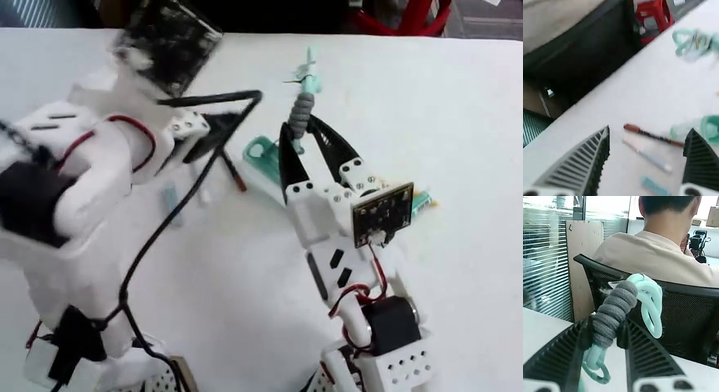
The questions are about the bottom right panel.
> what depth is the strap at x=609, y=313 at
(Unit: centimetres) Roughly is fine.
13
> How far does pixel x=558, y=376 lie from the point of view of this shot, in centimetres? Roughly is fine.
8
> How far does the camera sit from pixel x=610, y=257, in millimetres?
656
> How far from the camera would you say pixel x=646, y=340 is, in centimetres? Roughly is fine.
11
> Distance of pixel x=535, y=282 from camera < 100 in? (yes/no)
yes
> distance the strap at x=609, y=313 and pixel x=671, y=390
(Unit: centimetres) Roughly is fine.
7
